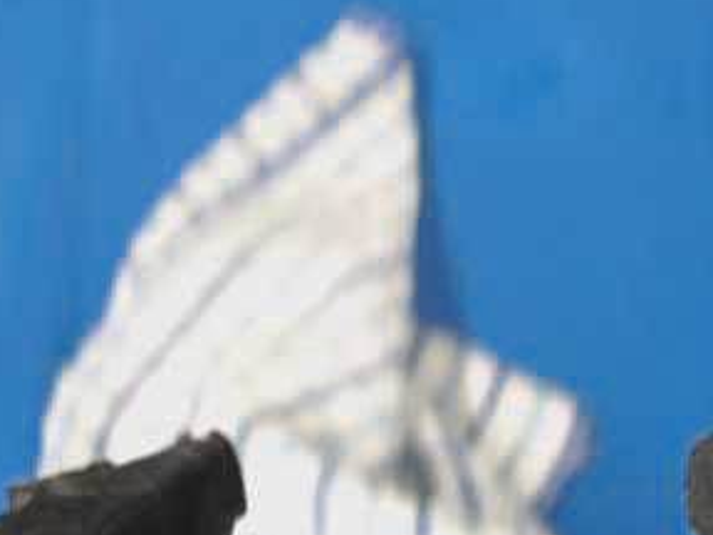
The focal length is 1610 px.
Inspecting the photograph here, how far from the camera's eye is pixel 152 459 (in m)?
0.134

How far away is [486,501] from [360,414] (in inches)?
1.70

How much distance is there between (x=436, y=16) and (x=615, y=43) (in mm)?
57

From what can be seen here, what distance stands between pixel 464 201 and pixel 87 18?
129 mm

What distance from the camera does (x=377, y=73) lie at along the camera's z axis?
1.660 feet

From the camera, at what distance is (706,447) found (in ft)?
0.473

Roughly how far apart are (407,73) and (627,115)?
70 millimetres

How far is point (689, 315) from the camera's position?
1.579 ft

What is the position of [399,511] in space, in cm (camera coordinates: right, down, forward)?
(1.2, 6.6, 43.4)

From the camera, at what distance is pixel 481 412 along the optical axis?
451 mm

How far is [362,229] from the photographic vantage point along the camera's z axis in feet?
1.580

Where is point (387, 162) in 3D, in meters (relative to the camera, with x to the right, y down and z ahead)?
(0.010, -0.032, 0.494)

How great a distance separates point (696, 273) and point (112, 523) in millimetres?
390

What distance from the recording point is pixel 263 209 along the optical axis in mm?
485

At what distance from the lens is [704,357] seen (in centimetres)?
47.6

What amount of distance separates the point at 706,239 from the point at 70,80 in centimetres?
20.0

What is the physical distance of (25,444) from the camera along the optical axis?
18.05 inches

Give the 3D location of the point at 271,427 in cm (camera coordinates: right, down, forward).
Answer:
(-2.4, 4.4, 44.9)
